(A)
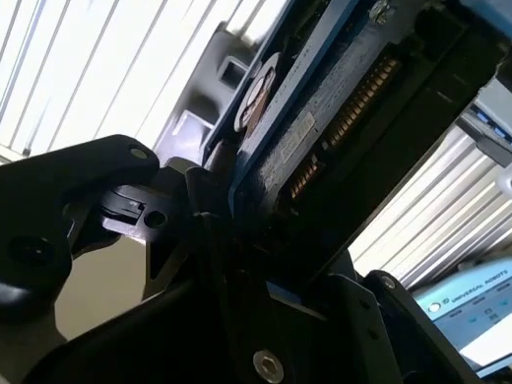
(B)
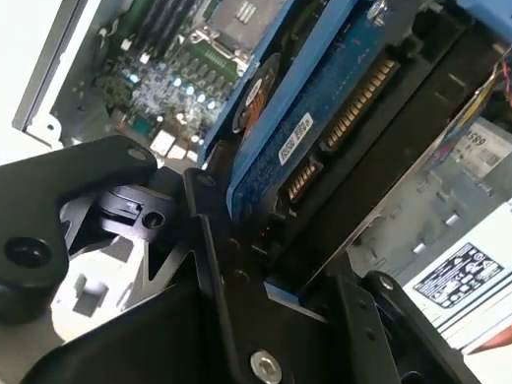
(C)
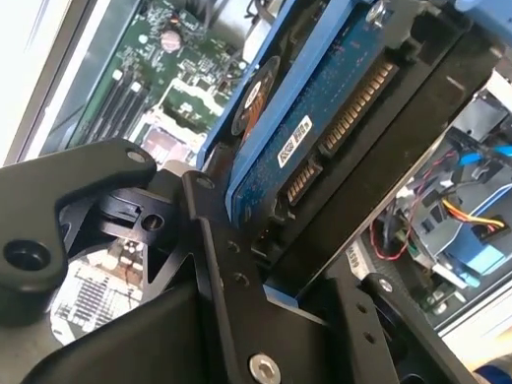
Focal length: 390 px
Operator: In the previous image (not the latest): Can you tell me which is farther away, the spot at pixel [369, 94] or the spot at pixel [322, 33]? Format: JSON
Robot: {"estimate": "spot at pixel [322, 33]"}
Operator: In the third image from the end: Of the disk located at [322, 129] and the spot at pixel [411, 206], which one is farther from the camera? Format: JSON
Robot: {"estimate": "spot at pixel [411, 206]"}
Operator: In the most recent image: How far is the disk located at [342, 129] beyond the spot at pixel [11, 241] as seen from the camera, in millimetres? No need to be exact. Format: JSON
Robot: {"estimate_mm": 28}
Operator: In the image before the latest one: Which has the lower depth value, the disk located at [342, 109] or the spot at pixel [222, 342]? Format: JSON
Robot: {"estimate": "spot at pixel [222, 342]"}
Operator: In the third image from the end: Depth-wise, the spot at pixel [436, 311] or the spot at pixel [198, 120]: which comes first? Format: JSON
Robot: {"estimate": "spot at pixel [198, 120]"}
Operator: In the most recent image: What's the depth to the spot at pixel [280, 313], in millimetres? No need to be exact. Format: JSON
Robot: {"estimate_mm": 90}
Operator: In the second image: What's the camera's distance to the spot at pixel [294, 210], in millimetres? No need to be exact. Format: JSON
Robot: {"estimate_mm": 104}
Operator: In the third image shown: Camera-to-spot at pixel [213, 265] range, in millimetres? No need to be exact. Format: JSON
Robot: {"estimate_mm": 83}
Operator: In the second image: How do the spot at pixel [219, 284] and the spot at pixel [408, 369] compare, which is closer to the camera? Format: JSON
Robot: {"estimate": "spot at pixel [219, 284]"}
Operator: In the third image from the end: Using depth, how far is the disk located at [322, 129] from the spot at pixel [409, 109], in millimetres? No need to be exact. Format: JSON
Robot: {"estimate_mm": 21}
